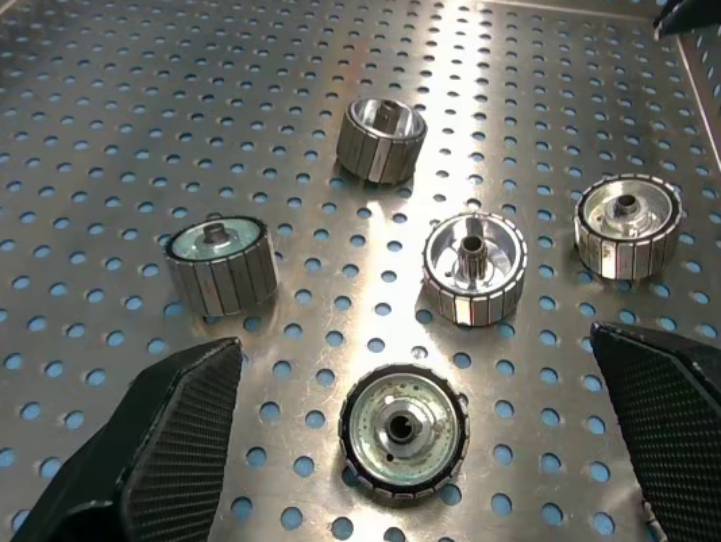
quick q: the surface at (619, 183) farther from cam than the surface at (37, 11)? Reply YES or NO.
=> NO
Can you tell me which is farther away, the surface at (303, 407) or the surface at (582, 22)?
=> the surface at (582, 22)
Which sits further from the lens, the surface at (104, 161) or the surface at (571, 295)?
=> the surface at (104, 161)
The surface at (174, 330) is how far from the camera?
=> 19.4 cm
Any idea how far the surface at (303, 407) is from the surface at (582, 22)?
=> 29.4 cm
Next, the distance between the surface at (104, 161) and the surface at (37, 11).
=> 15.3 cm
